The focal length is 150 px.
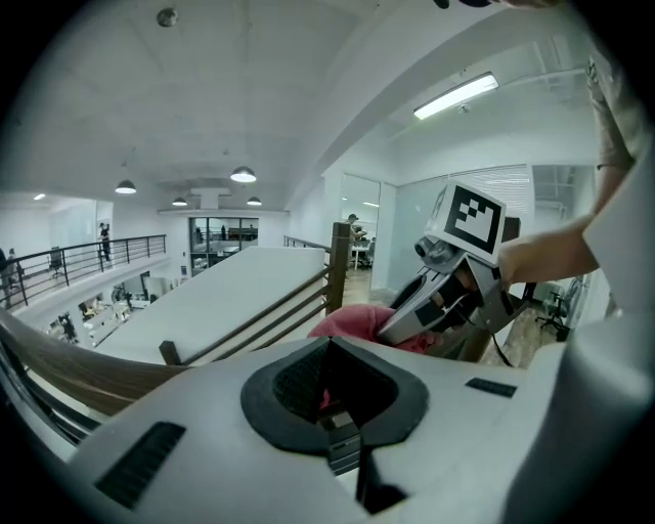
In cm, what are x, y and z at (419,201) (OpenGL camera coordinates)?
(178.2, 118.5, -268.9)

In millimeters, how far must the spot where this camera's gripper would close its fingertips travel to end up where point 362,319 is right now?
73

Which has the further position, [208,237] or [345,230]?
[208,237]

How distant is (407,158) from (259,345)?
13.835 ft

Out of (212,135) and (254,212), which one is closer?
(212,135)

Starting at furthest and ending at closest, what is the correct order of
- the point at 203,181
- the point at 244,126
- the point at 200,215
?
1. the point at 200,215
2. the point at 203,181
3. the point at 244,126

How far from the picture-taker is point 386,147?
2.846 m

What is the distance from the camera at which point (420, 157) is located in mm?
2466

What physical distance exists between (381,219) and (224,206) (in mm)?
6473

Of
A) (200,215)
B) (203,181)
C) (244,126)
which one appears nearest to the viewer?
(244,126)

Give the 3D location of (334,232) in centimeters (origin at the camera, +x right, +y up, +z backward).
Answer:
(6.5, 32.0, -172.5)

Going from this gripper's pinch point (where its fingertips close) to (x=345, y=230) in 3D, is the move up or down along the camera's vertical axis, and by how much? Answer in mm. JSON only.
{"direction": "up", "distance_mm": 386}

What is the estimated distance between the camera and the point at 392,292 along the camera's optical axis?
3.397m

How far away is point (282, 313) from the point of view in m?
1.697

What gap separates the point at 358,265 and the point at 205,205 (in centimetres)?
608.9

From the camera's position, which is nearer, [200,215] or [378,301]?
[378,301]

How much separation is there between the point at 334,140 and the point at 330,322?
6.165 feet

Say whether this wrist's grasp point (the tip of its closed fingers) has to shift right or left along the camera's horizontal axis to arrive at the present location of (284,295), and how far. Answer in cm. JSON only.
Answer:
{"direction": "left", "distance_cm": 50.3}

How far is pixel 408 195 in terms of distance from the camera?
9.534 ft

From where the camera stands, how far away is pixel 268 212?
6907 mm

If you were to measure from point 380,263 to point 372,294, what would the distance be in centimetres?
72.6

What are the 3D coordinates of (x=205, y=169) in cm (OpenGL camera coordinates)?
(-430.3, 321.9, -410.4)

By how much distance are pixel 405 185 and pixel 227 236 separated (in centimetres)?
762.2

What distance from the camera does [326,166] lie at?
2139 mm

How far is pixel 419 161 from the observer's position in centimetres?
250.7

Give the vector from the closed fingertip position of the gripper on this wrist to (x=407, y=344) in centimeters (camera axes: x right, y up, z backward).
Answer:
(8.4, -4.3, -4.6)

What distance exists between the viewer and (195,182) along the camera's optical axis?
4.833m
